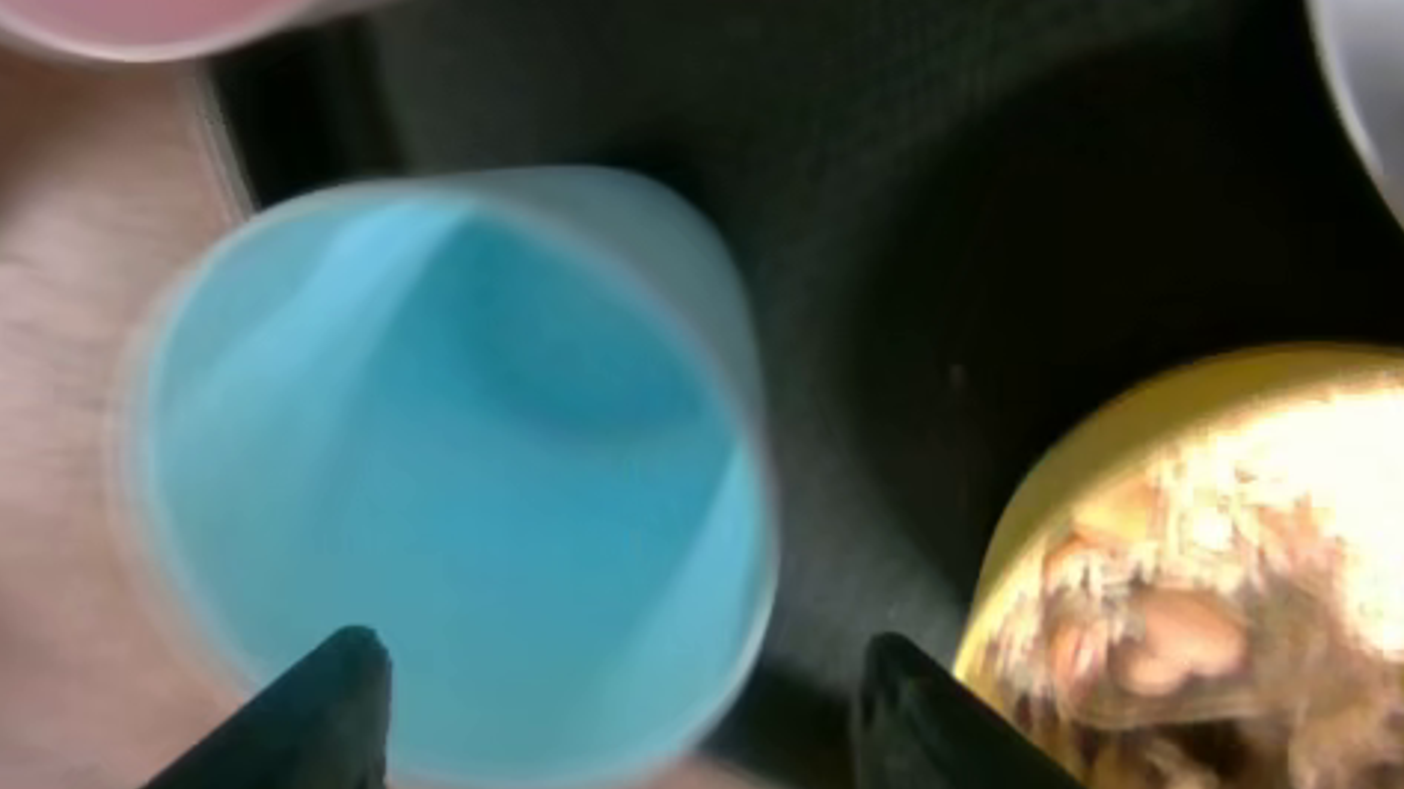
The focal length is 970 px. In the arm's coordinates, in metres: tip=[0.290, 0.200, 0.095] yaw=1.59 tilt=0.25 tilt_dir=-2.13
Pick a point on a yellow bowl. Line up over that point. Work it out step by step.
Yellow bowl: pixel (1248, 384)
Going straight down, the gripper lands at: (724, 366)
Offset right in the picture ≈ 0.077 m
Offset up in the picture ≈ 0.015 m
Picture right, in the arm's axes = (cos(yaw), sin(yaw)) = (cos(1.59), sin(1.59)) = (-0.019, 1.000)
Picture up, in the arm's axes = (-sin(yaw), cos(yaw)) = (-1.000, -0.019)
Move = offset right * picture right + offset up * picture up = 0.077 * (-0.019, 1.000) + 0.015 * (-1.000, -0.019) = (-0.016, 0.077) m
New position = tip + move = (0.290, 0.200) + (-0.016, 0.077) = (0.274, 0.277) m
Distance to move = sqrt((-0.016)^2 + 0.077^2) = 0.079 m
Lined up before moving (within 0.02 m)? 0.079 >= 0.02, so no
